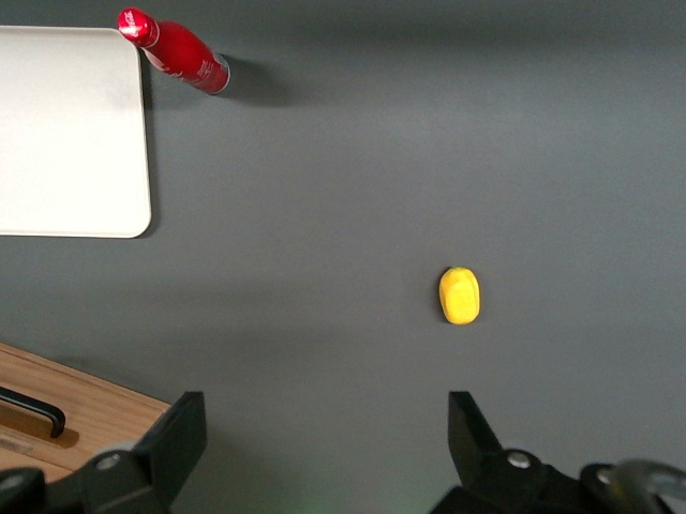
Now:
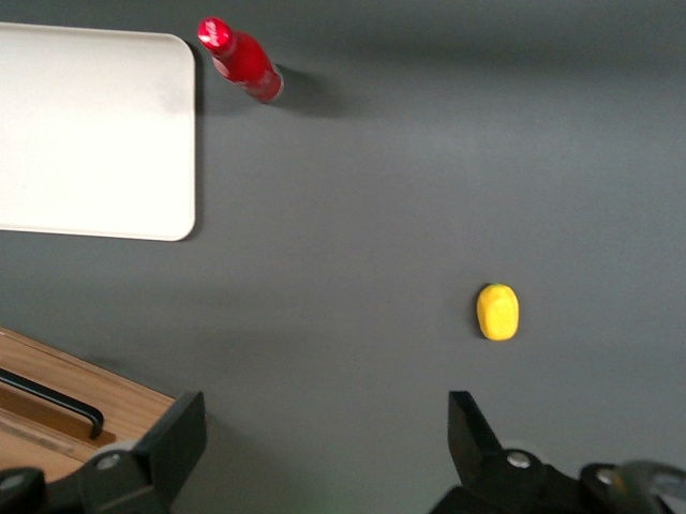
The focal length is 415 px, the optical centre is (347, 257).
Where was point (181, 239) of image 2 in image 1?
[138, 235]
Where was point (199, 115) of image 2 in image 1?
[149, 110]
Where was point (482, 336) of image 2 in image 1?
[445, 320]
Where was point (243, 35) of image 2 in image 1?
[172, 25]
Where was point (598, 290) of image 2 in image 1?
[561, 269]
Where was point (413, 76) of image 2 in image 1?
[361, 60]
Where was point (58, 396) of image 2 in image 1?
[17, 397]
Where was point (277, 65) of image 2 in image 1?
[221, 55]
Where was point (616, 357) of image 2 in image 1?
[583, 335]
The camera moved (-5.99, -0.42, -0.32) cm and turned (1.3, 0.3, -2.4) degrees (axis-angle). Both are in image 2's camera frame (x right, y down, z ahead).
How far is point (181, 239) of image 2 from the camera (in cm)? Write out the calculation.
Match in image 1: (138, 235)
Lens distortion: small
With the camera's turn undone = (138, 235) rotated by (-1.3, -0.3, 2.4) degrees = (136, 236)
Shift in x = 136 − 181 = -45 px
Pixels from centre = 136 − 347 = -211 px
Depth = (focal length × move right − pixels from centre × move ahead) / shift = (415 × (-5.99) − (-211) × (-0.32)) / (-45) = (-2485.85 − 67.52) / (-45) = -2553.37 / (-45) = 56.7 cm
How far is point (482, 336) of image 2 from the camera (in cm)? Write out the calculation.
Match in image 1: (445, 320)
Lens distortion: small
With the camera's turn undone = (445, 320) rotated by (-1.3, -0.3, 2.4) degrees = (440, 334)
Shift in x = 440 − 482 = -42 px
Pixels from centre = 440 − 347 = 93 px
Depth = (focal length × move right − pixels from centre × move ahead) / shift = (415 × (-5.99) − 93 × (-0.32)) / (-42) = (-2485.85 − (-29.76)) / (-42) = -2456.09 / (-42) = 58.5 cm
